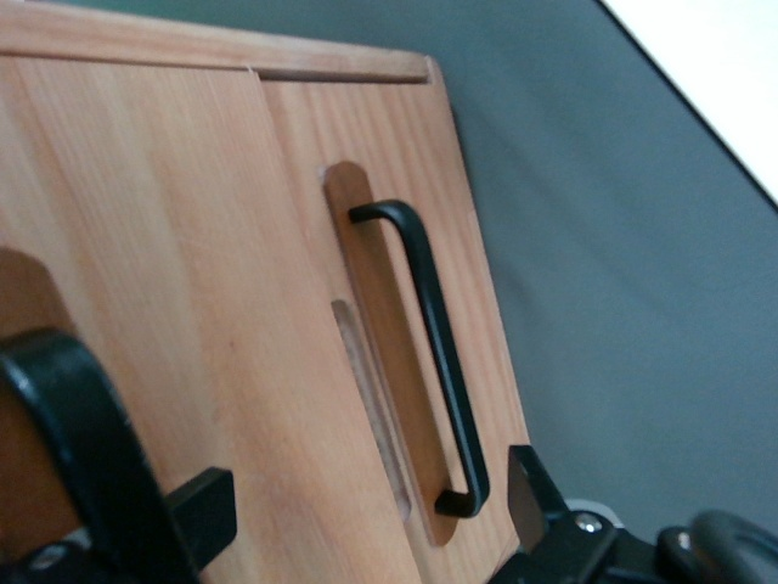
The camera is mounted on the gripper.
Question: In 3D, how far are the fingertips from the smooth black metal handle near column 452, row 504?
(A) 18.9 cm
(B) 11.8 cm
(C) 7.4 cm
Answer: B

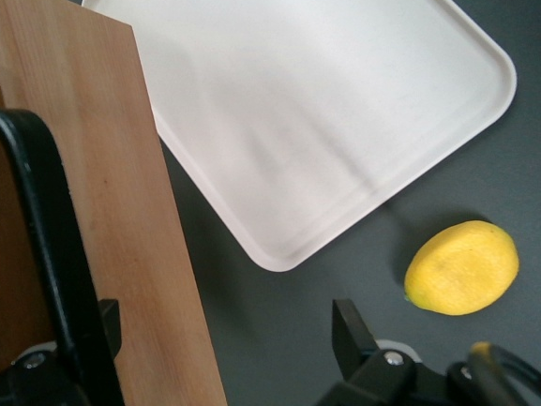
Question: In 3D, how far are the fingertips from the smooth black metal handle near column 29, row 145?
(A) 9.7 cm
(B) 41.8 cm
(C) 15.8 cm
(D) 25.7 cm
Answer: A

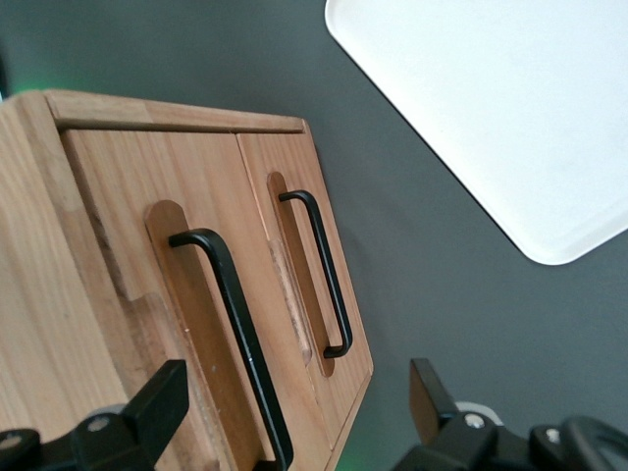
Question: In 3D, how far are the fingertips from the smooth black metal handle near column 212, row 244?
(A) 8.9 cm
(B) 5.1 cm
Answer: A

